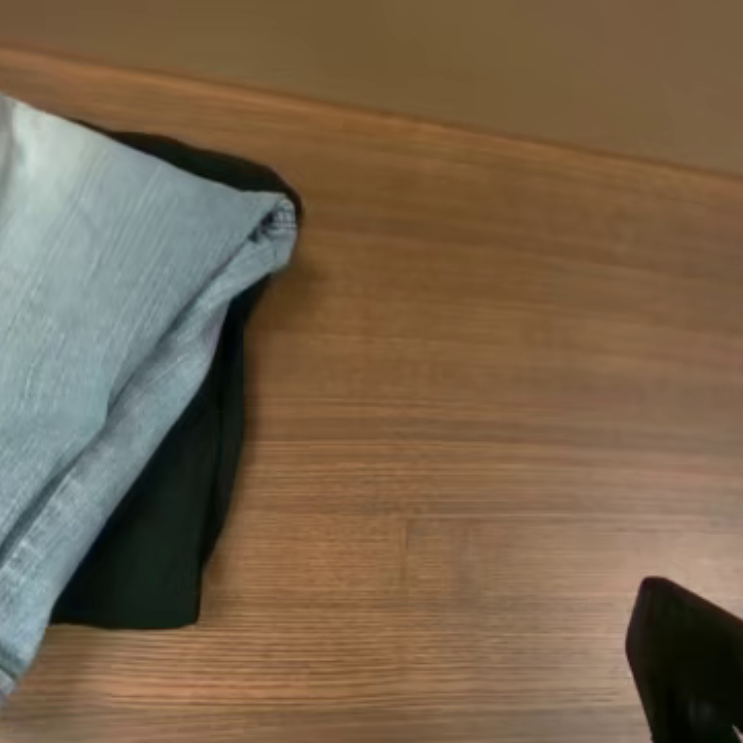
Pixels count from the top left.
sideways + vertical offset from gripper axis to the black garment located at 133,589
left: 81mm, then down: 150mm
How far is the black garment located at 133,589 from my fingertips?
234mm
